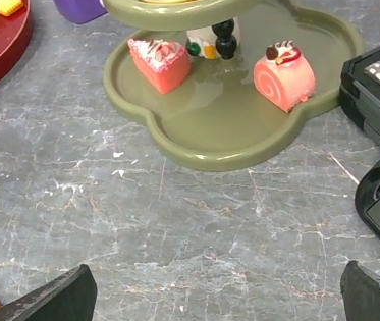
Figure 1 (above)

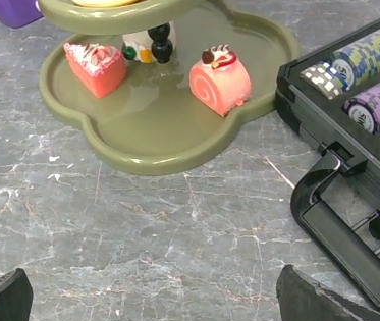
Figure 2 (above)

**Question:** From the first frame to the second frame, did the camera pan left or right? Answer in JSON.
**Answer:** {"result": "right"}

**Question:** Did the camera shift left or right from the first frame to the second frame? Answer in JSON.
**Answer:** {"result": "right"}

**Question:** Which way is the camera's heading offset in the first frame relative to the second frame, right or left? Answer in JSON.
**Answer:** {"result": "left"}

